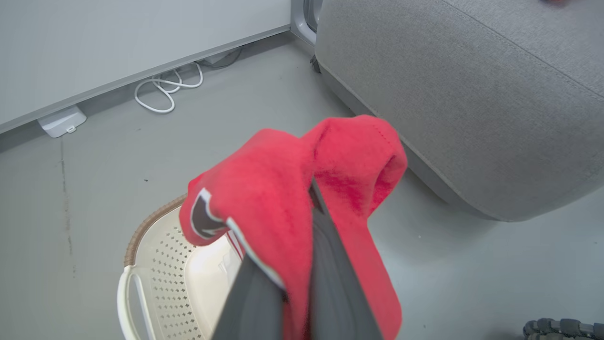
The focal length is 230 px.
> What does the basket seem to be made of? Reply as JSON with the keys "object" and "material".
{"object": "basket", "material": "plastic"}
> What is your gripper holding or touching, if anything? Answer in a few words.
A red piece of fabric.
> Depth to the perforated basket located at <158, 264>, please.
13.5 inches
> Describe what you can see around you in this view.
A bright red piece of fabric is in the middle of the view, above a cream-coloured basket with small holes. Behind it are a pale grey floor, a rounded grey upholstered piece of furniture and a white cable near a white panel. Part of a black, ridged object shows in the bottom right corner.
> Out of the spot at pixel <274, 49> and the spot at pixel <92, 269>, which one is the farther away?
The spot at pixel <274, 49>
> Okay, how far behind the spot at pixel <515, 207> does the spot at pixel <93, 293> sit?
2.6 inches
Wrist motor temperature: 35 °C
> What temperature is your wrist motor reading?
My wrist motor is reading 35 °C.
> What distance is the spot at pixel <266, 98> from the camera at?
26.4 inches
